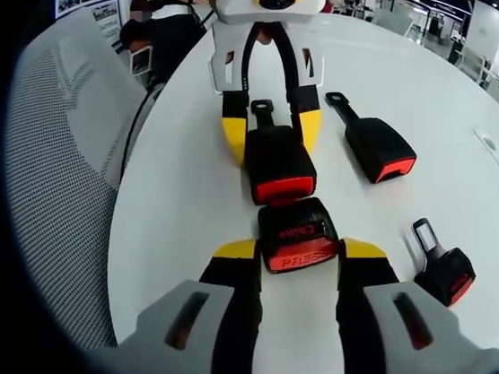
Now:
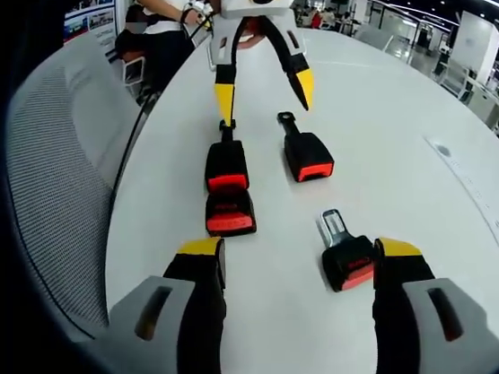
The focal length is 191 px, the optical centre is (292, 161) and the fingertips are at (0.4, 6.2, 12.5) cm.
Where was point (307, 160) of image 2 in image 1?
[385, 155]
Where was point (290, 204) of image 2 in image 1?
[369, 213]
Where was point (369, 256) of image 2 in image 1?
[467, 273]
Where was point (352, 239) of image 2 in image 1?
[448, 256]
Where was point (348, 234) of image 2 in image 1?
[442, 249]
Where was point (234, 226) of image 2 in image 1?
[314, 259]
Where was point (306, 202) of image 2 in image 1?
[386, 207]
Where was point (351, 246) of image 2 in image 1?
[451, 264]
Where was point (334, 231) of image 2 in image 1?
[428, 247]
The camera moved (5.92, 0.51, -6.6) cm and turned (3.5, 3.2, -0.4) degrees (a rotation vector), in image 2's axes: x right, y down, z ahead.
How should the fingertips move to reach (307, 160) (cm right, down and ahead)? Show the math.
In image 1: (385, 155)
Lens distortion: too large to triangulate
Depth by eye ≈ 22.5 cm
Right of the camera = (x − centre x) × depth ÷ focal length = (307 − 292) × 22.5 ÷ 191 = 1.8 cm
Down from the camera = (y − centre y) × depth ÷ focal length = (160 − 161) × 22.5 ÷ 191 = -0.1 cm
From the fingertips = (right, down, depth) − fingertips = (1.8, -0.1, 22.5) − (0.4, 6.2, 12.5) = (1.4, -6.3, 10.0) cm
Between the fingers? no
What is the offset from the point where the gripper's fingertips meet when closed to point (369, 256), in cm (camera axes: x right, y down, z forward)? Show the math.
In image 1: (467, 273)
Lens distortion: too large to triangulate
Depth by eye ≈ 14.8 cm
Right of the camera ≈ 7.0 cm
Down from the camera ≈ 8.7 cm
From the fingertips = (right, down, depth) − fingertips = (7.0, 8.7, 14.8) − (0.4, 6.2, 12.5) = (6.6, 2.5, 2.3) cm
Between the fingers? no
